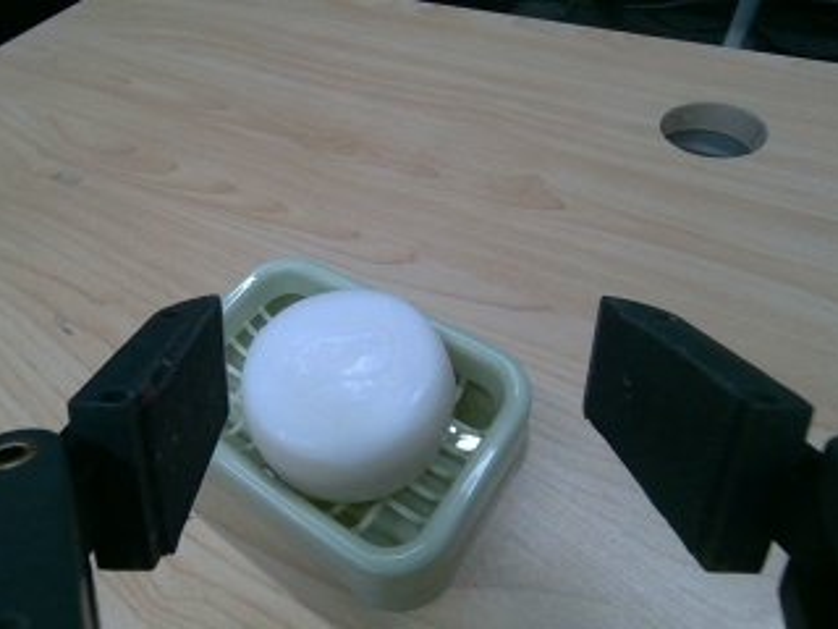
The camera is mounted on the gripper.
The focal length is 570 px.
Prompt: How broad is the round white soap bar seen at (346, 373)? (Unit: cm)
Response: around 6.2 cm

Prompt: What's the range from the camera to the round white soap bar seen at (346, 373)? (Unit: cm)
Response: around 16.9 cm

